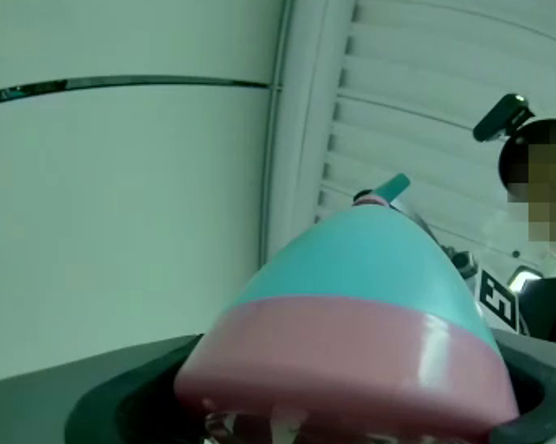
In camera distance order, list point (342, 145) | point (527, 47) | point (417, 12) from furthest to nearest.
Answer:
point (342, 145)
point (417, 12)
point (527, 47)

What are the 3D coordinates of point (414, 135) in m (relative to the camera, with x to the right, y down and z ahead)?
(0.917, -0.604, 1.442)

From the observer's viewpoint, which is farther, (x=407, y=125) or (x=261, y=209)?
(x=261, y=209)

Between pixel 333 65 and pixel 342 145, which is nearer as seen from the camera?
pixel 333 65

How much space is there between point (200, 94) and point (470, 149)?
5.443 feet

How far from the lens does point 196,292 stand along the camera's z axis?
1.711 meters

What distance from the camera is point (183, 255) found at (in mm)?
1490

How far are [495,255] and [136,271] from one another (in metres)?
2.324

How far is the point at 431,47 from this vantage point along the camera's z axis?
1146mm

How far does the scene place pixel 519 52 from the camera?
817 mm

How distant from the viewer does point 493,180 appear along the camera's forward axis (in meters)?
1.207

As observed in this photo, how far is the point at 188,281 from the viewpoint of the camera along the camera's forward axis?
1.606 m

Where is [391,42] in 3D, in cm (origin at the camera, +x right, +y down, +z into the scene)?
(71.0, -122.1, 128.6)

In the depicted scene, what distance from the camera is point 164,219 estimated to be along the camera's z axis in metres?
1.285

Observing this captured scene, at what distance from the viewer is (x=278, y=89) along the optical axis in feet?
5.105

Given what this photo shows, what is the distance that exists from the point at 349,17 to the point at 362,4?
0.457ft

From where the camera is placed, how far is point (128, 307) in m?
1.265

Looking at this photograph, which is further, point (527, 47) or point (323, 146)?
point (323, 146)

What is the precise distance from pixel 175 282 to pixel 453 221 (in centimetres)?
193.5

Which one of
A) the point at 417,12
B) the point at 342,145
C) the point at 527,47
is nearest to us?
the point at 527,47

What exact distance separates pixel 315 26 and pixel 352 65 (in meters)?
0.395

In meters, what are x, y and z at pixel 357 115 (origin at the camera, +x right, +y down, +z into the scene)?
(0.563, -0.790, 1.635)

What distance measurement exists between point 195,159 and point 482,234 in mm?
1950
